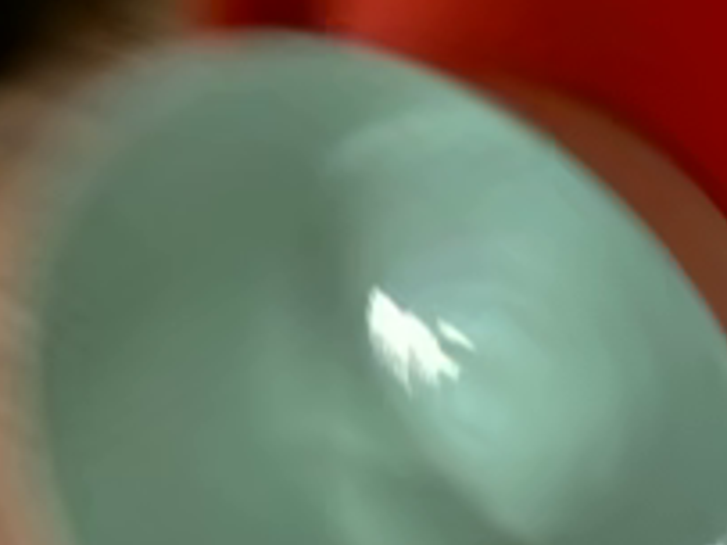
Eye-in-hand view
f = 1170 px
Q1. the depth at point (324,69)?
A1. Depth: 5.8 inches.

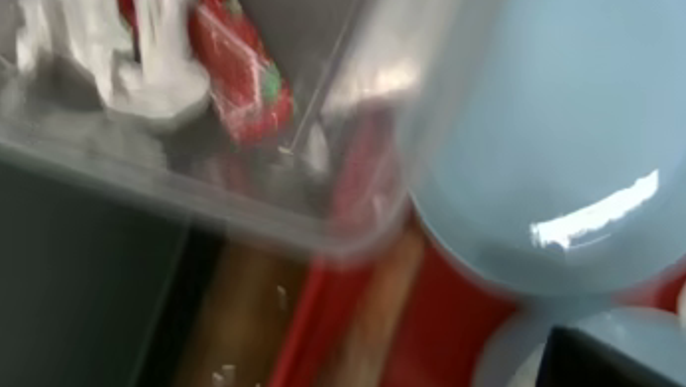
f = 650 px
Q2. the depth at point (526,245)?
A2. Depth: 13.4 inches.

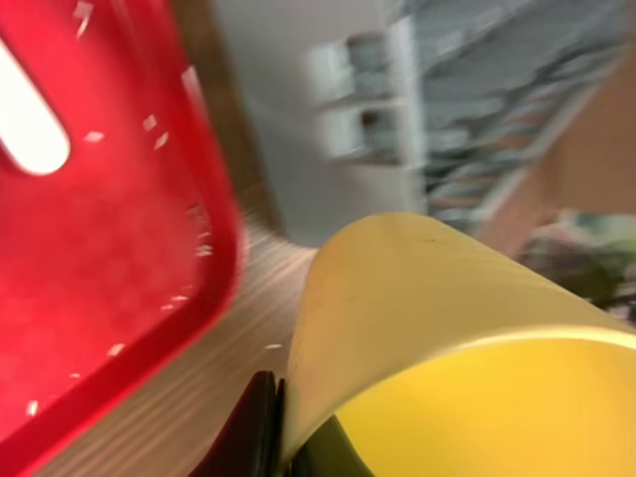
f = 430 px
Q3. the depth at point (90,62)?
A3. Depth: 6.9 inches.

